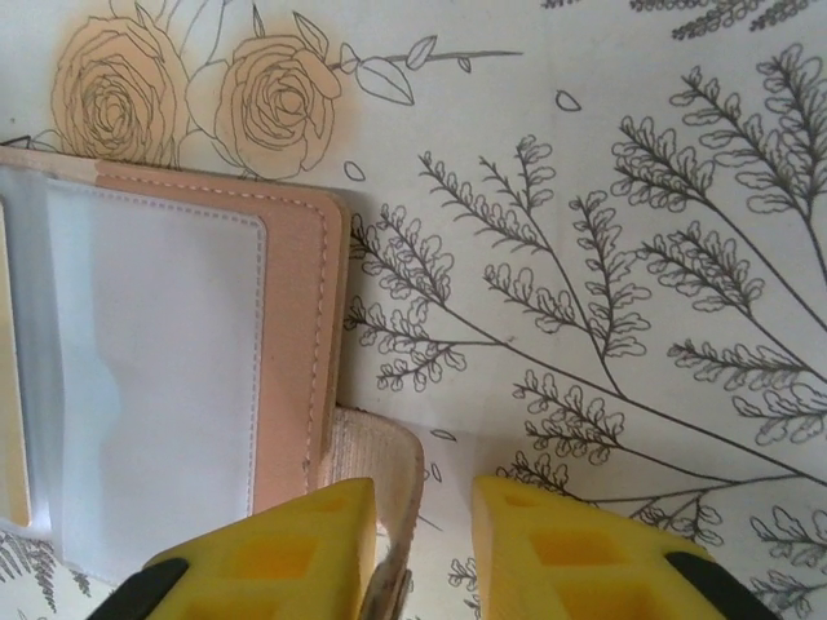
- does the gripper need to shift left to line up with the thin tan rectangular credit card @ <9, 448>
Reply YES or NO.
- YES.
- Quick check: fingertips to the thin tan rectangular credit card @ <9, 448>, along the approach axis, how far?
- 33 millimeters along the approach axis.
